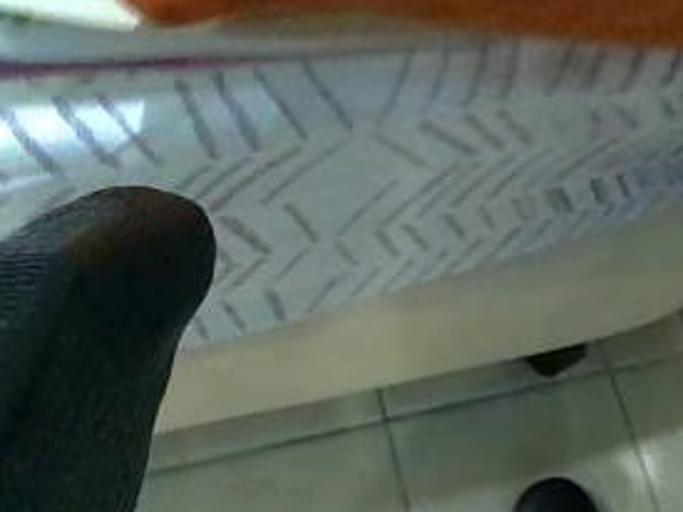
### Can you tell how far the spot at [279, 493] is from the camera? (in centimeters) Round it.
72 centimeters

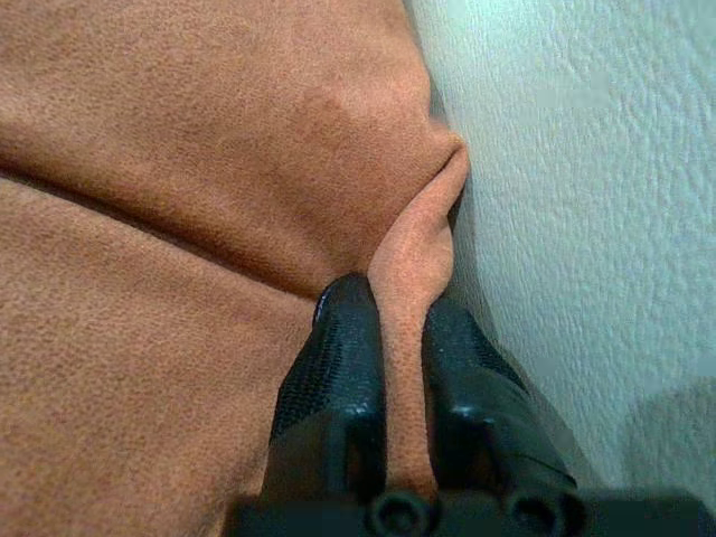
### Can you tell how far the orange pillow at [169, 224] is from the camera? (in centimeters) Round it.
8 centimeters

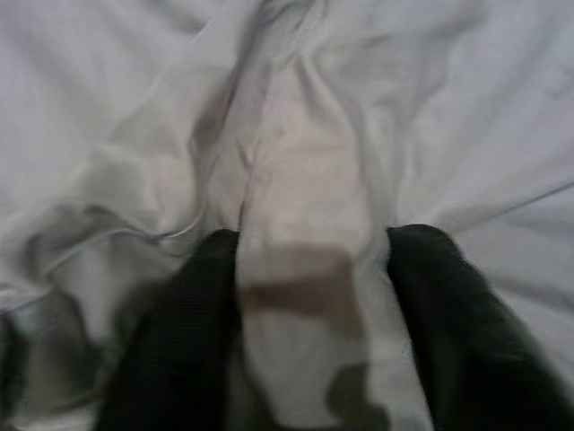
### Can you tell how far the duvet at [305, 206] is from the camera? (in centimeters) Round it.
8 centimeters

